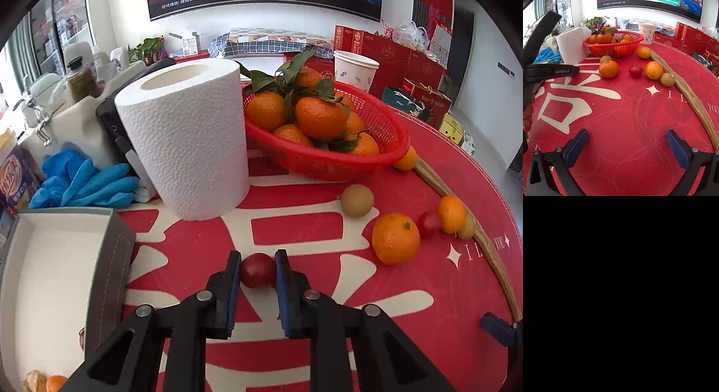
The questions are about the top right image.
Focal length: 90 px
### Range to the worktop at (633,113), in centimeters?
It's about 12.8 cm away.

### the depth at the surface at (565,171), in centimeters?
4.0 cm or so.

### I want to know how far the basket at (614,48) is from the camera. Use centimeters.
I'd estimate 18.6 cm.

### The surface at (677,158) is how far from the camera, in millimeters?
63 mm, roughly.

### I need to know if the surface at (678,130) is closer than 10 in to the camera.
yes

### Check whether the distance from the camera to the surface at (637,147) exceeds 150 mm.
no

